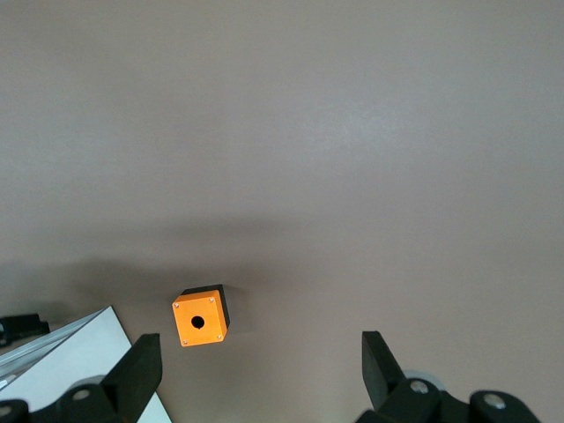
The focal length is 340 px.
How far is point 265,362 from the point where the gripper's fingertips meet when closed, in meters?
0.515

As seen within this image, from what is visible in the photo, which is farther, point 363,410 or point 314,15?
point 363,410

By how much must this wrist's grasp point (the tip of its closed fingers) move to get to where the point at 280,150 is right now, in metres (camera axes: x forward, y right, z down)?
(0.411, 0.005, -0.165)

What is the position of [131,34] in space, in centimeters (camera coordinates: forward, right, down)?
(55.7, -25.1, -29.4)

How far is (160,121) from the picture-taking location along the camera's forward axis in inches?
22.64

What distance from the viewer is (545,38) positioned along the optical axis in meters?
0.535

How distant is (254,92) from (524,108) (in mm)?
443

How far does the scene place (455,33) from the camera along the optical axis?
1.767 ft

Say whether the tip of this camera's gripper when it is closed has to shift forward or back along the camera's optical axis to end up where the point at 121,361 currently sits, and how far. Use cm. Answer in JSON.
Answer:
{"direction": "back", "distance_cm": 4.2}

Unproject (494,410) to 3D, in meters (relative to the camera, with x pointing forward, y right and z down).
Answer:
(0.091, 0.057, 0.053)

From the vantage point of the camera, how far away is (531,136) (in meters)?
0.556

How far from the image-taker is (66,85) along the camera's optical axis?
1.876 ft

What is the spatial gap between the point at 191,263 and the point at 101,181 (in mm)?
213

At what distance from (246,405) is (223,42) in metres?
0.652

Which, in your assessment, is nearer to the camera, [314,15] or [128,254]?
[314,15]

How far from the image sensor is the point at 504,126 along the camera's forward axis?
1.823 ft

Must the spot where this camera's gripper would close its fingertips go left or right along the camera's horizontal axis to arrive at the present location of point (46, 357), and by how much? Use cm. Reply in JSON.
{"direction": "left", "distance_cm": 30.3}

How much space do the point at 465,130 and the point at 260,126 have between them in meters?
0.340

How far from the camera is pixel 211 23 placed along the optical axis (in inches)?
21.65

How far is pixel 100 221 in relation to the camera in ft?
1.976

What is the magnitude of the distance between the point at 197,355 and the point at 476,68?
0.692 meters

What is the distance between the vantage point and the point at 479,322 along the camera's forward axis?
603 millimetres

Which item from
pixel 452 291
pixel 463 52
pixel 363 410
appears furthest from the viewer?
pixel 363 410

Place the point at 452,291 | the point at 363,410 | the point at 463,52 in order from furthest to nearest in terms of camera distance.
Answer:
the point at 363,410 → the point at 452,291 → the point at 463,52

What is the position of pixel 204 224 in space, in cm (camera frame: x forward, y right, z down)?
(59.7, -13.8, 2.0)

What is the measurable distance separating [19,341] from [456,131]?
0.833m
